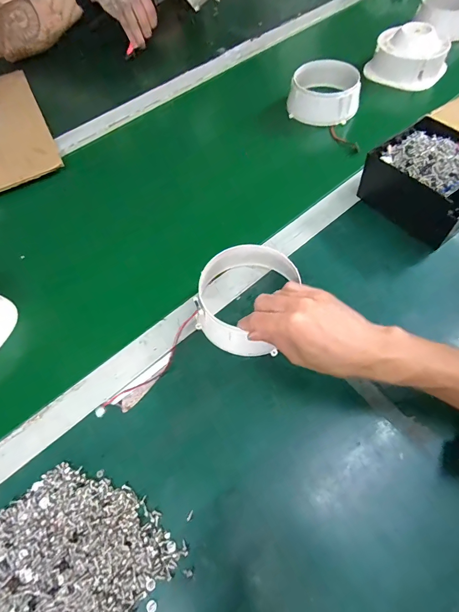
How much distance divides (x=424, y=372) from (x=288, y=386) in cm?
13.0

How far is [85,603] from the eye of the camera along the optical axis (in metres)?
0.280

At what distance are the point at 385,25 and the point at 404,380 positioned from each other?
1.160 meters

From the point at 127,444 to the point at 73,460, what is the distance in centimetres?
5.4

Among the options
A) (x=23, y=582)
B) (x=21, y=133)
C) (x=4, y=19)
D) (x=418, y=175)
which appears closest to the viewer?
(x=23, y=582)

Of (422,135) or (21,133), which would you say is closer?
(422,135)

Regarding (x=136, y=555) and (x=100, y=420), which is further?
(x=100, y=420)

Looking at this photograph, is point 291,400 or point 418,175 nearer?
point 291,400

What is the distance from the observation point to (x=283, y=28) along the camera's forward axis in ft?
2.627

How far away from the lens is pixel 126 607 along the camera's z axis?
0.916 feet

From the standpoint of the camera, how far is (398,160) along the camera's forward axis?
0.442 meters

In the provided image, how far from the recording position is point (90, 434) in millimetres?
351

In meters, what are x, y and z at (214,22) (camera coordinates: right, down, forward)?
(-0.039, -0.728, 0.874)

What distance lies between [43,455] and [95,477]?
0.201 ft

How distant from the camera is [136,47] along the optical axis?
73.5 cm

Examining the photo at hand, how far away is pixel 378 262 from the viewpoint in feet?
1.448

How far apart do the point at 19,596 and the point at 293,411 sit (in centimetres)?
28.4

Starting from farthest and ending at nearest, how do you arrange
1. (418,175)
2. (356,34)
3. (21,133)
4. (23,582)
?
(356,34)
(21,133)
(418,175)
(23,582)

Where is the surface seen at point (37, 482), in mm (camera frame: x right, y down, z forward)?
(-186, 171, 330)

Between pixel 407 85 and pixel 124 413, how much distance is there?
757mm

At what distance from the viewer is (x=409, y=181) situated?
42.5 centimetres

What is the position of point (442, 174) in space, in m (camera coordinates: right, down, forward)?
(0.265, -0.164, 0.423)

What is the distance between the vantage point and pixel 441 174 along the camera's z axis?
42.4 cm
